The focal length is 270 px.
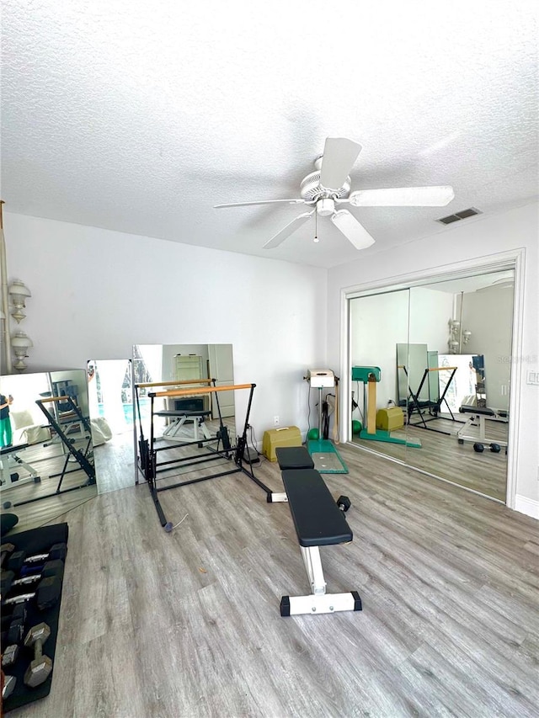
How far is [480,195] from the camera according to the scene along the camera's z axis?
2133 mm

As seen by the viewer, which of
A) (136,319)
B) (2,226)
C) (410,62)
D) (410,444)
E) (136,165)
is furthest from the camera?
(410,444)

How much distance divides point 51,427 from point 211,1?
2881mm

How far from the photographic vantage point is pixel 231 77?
117cm

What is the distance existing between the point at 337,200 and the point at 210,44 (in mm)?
898

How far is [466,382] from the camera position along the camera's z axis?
117 inches

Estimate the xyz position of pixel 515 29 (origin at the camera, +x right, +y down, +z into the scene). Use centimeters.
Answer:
(92, -124, 100)

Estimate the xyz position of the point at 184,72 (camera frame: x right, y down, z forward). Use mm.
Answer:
(-367, -1241, 1154)

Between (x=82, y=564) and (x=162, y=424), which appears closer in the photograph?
(x=82, y=564)

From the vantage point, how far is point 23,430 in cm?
215

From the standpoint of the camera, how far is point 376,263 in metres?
3.51

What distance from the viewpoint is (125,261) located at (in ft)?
9.32

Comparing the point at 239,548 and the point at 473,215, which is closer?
the point at 239,548

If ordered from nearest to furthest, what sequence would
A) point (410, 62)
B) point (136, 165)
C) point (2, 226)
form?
point (410, 62) < point (136, 165) < point (2, 226)

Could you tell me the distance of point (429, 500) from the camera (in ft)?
8.39

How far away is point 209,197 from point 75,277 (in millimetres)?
1590

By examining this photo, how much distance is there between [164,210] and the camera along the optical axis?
2.32m

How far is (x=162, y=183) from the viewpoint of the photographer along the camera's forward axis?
6.31ft

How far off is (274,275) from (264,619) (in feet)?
11.6

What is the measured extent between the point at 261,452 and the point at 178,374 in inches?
63.2

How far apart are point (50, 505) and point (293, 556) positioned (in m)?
2.12

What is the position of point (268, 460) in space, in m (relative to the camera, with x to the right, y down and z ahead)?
(-0.02, 1.34, 3.49)

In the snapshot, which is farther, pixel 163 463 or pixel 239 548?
pixel 163 463
